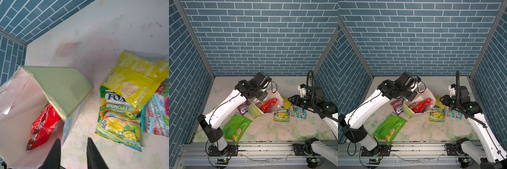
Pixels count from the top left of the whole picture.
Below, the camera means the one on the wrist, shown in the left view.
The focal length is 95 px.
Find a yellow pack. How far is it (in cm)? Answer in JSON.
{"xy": [136, 76], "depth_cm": 25.7}
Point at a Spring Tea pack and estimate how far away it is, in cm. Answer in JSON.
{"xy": [120, 117], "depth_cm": 27.7}
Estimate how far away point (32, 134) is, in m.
0.270
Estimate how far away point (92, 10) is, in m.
0.449
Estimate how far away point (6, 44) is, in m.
0.744
